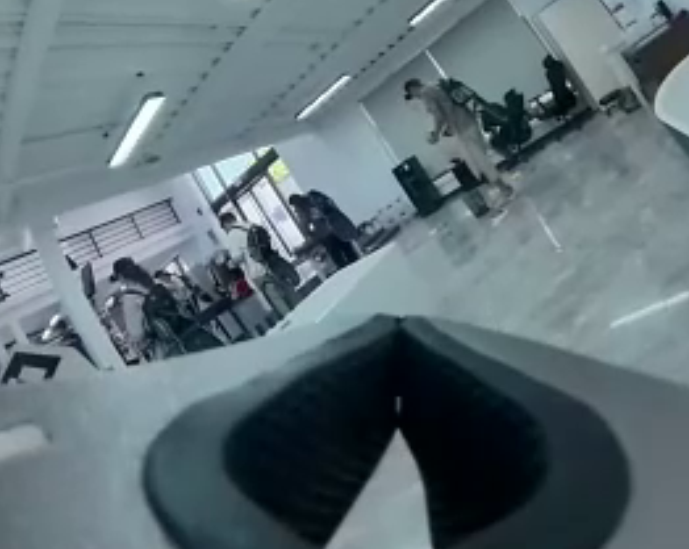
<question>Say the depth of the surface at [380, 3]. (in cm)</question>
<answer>The surface at [380, 3] sits about 370.6 centimeters away.</answer>
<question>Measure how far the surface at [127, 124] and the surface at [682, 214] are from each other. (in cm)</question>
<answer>About 415.0 centimeters.</answer>
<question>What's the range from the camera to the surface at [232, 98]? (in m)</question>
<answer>Somewhere near 4.112 meters.</answer>
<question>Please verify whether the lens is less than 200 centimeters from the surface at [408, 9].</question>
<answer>no</answer>
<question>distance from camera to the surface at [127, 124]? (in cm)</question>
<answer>About 323.2 centimeters.</answer>
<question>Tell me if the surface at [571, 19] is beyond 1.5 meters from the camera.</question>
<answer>yes</answer>
